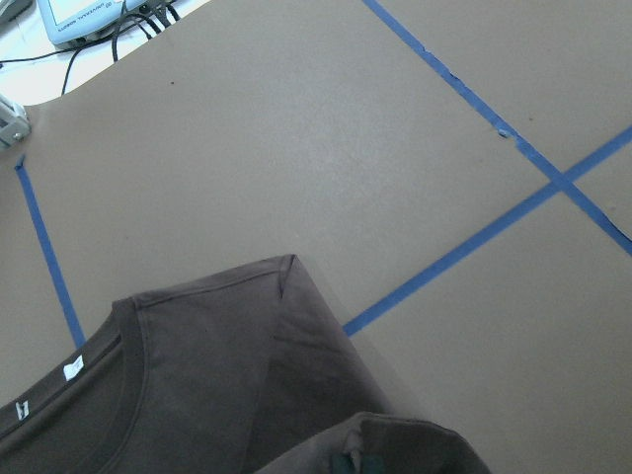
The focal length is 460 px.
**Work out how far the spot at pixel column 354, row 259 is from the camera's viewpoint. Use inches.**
14.4

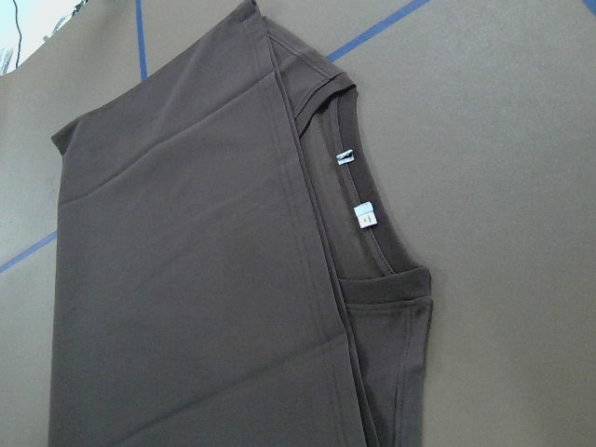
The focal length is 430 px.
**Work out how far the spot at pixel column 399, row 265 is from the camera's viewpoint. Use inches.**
11.4

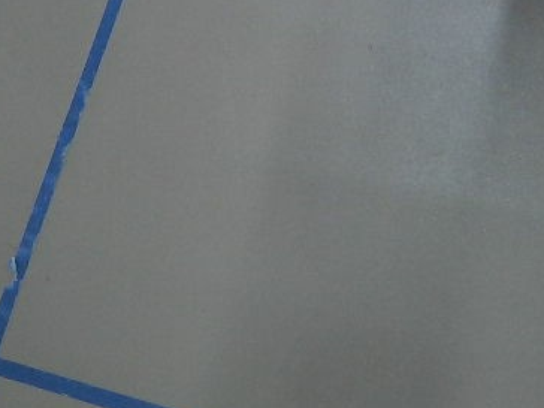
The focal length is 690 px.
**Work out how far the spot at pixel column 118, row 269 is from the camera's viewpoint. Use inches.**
16.5

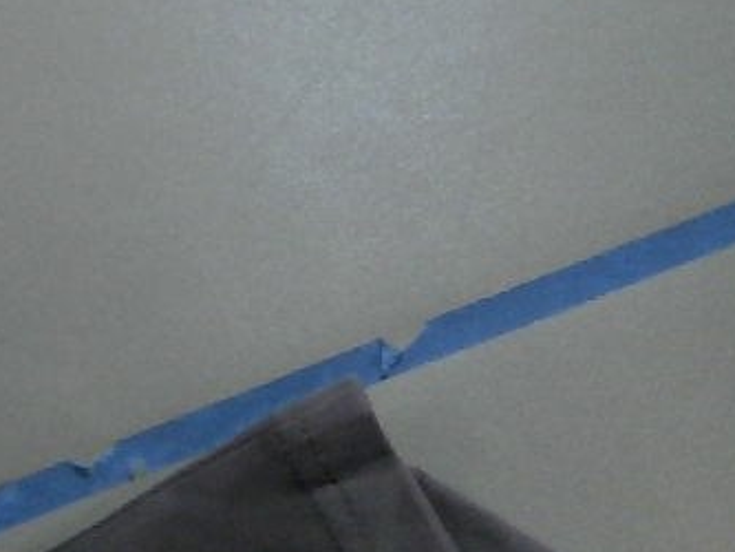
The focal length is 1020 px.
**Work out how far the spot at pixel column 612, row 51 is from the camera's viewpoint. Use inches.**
11.2

